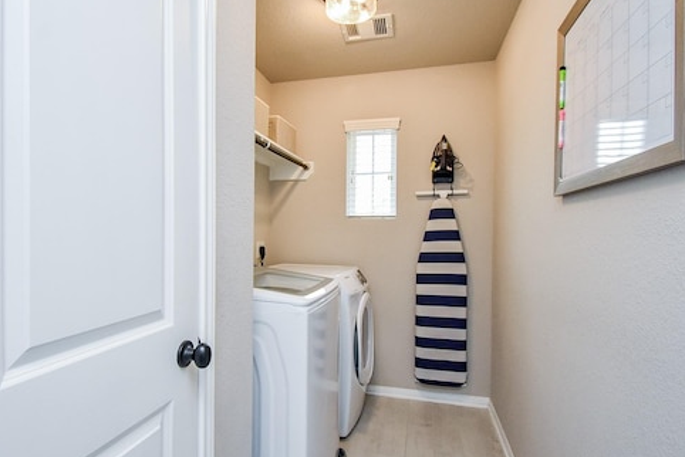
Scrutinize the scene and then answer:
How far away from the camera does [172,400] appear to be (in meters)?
0.81

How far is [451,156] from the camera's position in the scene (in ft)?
9.20

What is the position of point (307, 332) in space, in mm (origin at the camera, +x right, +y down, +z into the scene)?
(-140, 407, 1412)

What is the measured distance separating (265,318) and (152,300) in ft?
2.28

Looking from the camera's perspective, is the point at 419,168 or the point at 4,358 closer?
the point at 4,358

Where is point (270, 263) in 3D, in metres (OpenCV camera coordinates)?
(-0.62, 0.30, 3.07)

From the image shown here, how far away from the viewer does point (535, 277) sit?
5.71ft

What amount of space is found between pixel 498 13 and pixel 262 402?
7.89ft

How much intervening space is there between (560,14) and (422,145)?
143 centimetres

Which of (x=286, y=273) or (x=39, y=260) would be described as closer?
(x=39, y=260)

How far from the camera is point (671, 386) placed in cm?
77

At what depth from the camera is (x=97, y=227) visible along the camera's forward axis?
628 millimetres

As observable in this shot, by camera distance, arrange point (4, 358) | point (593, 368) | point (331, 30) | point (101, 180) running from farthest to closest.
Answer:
point (331, 30)
point (593, 368)
point (101, 180)
point (4, 358)

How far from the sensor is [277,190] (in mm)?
3124

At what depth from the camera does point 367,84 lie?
3.02 meters

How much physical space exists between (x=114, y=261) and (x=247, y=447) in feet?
2.76

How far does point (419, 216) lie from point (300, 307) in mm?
1721

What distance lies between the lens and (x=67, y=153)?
570 millimetres

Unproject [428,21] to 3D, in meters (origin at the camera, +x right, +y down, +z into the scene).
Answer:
(0.50, -1.23, 2.31)

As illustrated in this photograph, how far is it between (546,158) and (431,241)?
124cm

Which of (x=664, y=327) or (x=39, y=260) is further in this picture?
(x=664, y=327)

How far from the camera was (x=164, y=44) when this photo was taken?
0.80 metres

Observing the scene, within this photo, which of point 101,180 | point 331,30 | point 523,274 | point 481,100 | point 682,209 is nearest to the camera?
point 101,180
